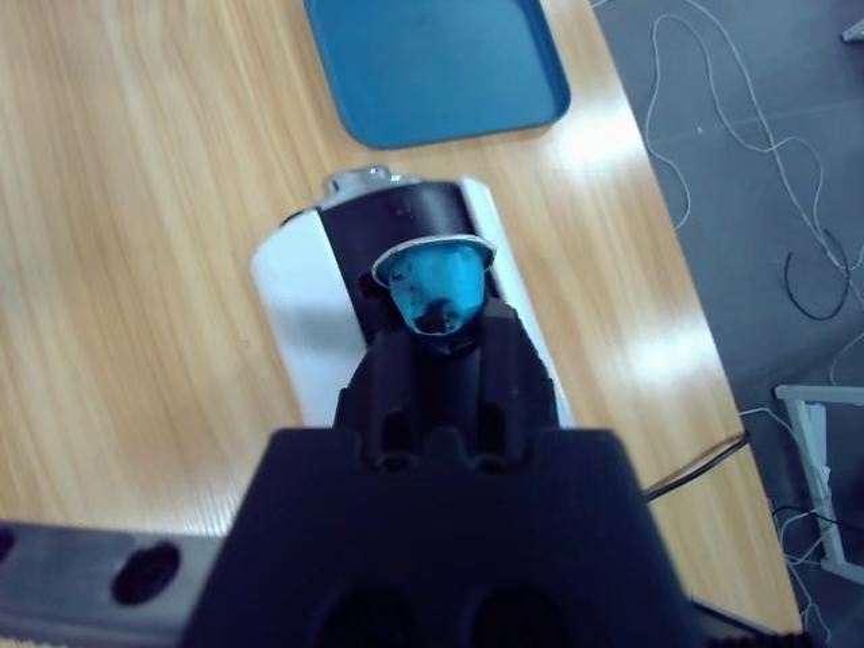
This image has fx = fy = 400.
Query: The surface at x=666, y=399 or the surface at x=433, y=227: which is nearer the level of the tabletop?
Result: surface at x=666, y=399
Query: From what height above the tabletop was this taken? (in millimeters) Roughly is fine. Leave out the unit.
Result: 339
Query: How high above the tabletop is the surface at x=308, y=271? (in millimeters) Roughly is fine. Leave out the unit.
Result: 210
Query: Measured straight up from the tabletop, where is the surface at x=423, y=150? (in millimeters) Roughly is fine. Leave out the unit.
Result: 0
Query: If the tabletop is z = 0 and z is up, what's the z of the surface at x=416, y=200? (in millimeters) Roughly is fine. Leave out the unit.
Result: 220
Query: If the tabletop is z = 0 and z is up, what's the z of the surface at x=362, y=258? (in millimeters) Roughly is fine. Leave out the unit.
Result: 219
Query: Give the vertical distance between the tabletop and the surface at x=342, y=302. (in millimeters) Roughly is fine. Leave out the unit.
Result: 215
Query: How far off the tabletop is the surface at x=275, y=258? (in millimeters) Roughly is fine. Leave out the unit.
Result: 203
